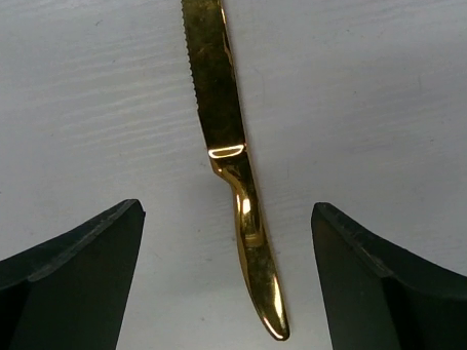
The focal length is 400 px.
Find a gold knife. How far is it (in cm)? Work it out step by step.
Location: (205, 24)
Edges: (203, 132), (242, 123)
Span in the image = √((242 - 203)² + (132 - 123)²) = 40 px
True span ≈ 1.8 cm
Depth = focal length · true span / span in the image = 400 · 1.8 / 40 = 18.0 cm
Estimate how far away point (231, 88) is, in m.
0.173
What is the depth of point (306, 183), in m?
0.189
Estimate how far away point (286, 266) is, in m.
0.205
